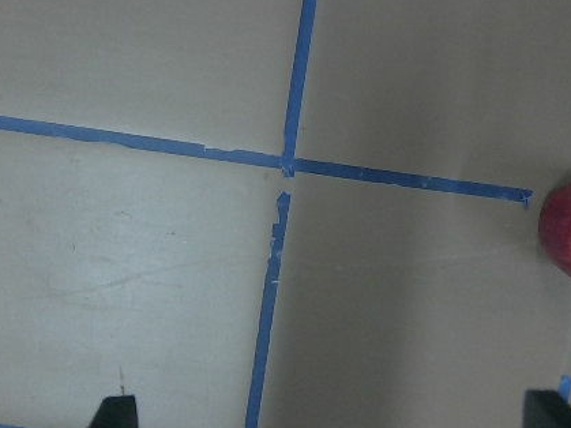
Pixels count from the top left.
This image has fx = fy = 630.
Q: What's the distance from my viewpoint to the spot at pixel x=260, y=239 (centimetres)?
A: 48.0cm
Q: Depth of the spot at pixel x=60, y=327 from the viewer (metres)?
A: 0.489m
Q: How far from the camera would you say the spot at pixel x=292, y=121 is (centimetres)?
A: 46.5cm
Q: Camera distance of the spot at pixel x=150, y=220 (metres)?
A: 0.475m
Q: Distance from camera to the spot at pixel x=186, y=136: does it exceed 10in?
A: yes
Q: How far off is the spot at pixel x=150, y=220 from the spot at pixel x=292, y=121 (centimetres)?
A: 12.9cm
